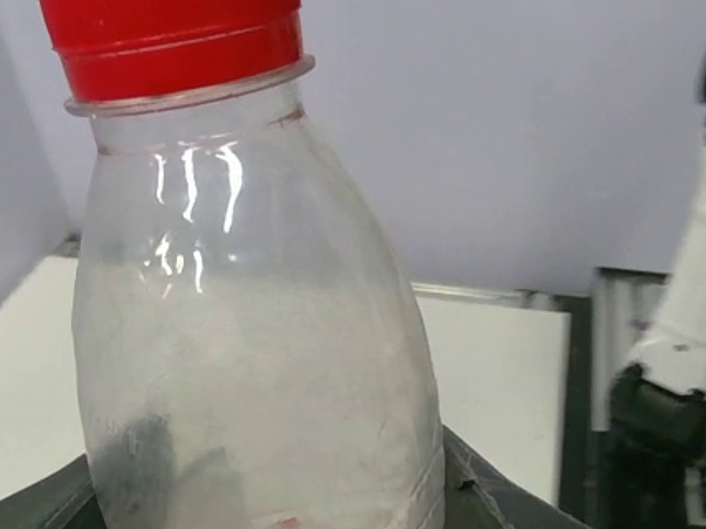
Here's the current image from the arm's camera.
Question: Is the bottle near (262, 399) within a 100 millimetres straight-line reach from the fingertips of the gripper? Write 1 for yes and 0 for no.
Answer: 1

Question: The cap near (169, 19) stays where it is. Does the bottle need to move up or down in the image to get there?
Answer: Up.

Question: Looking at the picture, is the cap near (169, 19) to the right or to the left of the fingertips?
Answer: Left.

